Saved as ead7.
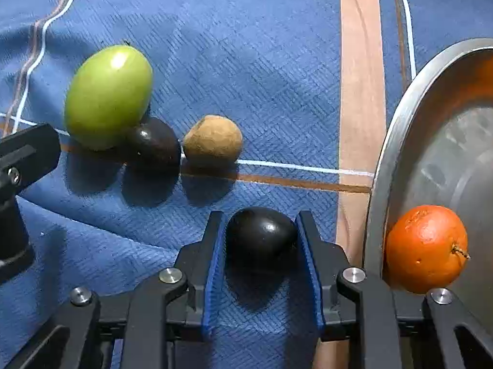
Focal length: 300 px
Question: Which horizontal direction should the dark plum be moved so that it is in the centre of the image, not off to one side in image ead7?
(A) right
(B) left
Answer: A

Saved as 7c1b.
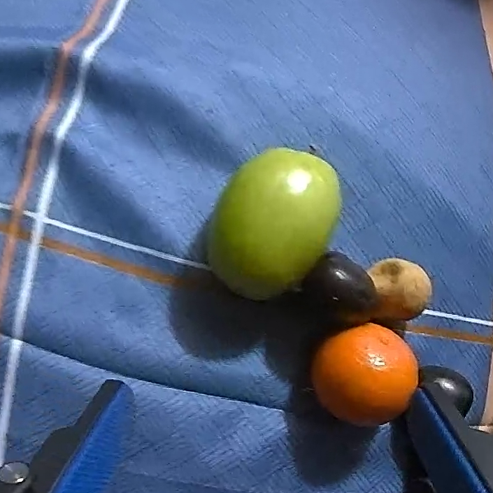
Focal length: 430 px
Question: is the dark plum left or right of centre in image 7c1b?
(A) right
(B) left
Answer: A

